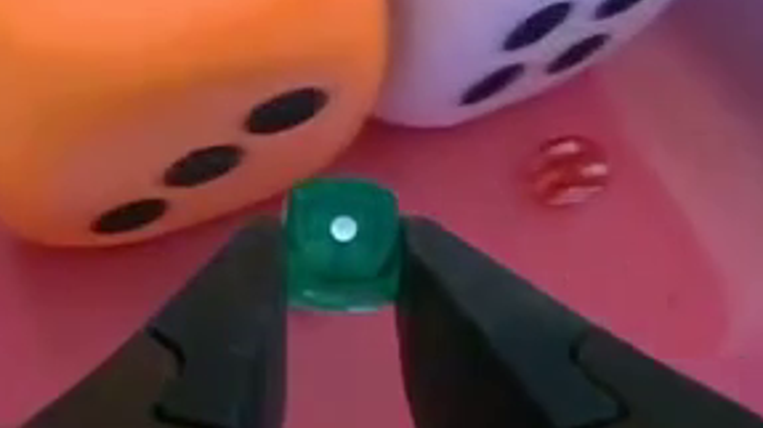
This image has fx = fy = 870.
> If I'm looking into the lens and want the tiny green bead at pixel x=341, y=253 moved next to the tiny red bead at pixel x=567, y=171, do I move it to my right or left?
Left
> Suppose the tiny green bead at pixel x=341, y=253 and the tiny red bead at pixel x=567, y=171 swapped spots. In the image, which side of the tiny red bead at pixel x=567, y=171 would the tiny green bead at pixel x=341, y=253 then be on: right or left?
Right
